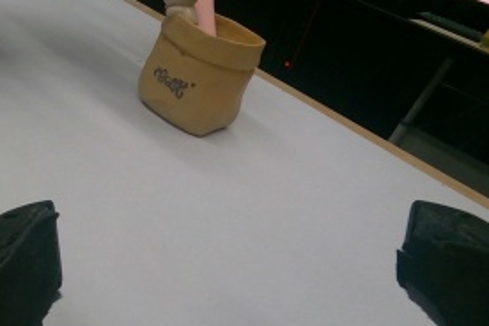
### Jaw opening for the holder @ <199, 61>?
Around 8 centimeters across.

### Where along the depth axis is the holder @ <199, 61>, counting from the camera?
Estimated at 27 centimeters.

